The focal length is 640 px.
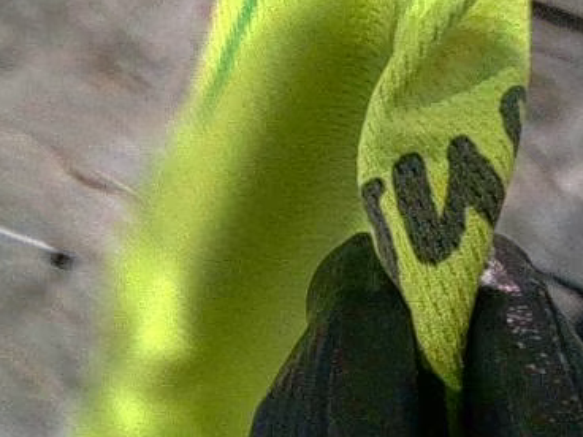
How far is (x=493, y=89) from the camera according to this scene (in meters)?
0.067

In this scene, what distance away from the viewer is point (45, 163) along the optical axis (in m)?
1.019

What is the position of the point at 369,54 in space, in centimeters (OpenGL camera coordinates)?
(1.2, 2.4, -9.5)

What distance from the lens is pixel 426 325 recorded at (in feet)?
0.209

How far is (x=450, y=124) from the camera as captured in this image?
0.067 m

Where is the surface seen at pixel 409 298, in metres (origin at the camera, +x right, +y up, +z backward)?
(0.012, -0.008, -0.065)

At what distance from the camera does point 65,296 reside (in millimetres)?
883

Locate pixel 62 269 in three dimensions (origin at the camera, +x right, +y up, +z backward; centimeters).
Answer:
(-30.5, -6.9, -90.5)

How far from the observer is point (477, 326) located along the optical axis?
0.063 m

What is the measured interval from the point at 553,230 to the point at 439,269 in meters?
1.013

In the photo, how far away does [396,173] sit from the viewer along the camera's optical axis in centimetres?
6.7

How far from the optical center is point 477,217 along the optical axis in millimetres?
64

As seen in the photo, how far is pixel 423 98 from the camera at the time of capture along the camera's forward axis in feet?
0.224
